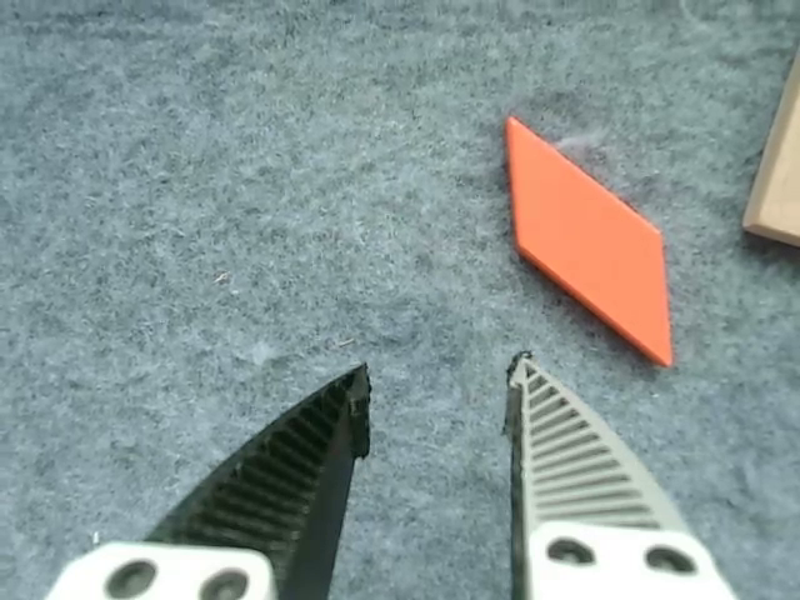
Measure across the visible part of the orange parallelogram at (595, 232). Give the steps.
Physical size ~ 2.6 cm
Opposite edges: (556, 282), (621, 200)
Size in pixels = sqrt((621 - 556)**2 + (282 - 200)**2) = 105 px
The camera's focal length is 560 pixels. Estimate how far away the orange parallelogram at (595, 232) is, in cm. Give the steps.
Depth = focal length * physical size / size in pixels = 560 * 2.6 / 105 = 13.9 cm
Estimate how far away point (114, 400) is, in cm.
16.6
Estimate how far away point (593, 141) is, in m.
0.152
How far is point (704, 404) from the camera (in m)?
0.146
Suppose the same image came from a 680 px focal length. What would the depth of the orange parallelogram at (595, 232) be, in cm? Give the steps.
Depth = focal length * physical size / size in pixels = 680 * 2.6 / 105 = 16.8 cm
